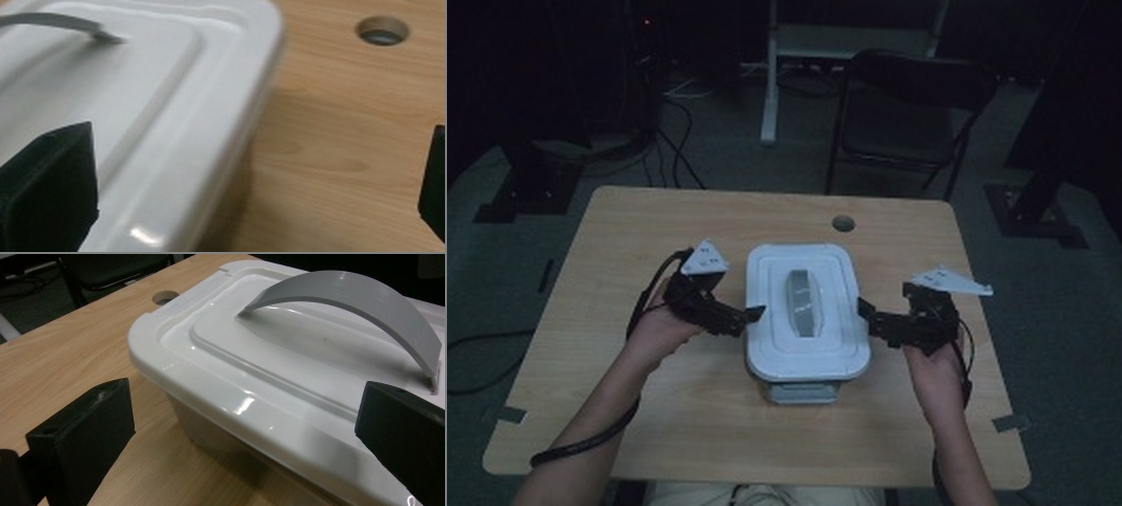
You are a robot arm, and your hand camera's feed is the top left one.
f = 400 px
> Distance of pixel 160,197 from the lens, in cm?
Estimated at 13.3 cm.
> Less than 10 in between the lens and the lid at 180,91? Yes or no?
Yes.
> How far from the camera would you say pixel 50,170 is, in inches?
Approximately 2.8 in.
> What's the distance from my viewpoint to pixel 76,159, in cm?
The depth is 8.2 cm.
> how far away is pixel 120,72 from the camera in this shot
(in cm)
The camera is 18.2 cm from pixel 120,72.
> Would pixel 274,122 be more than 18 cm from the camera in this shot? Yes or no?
Yes.
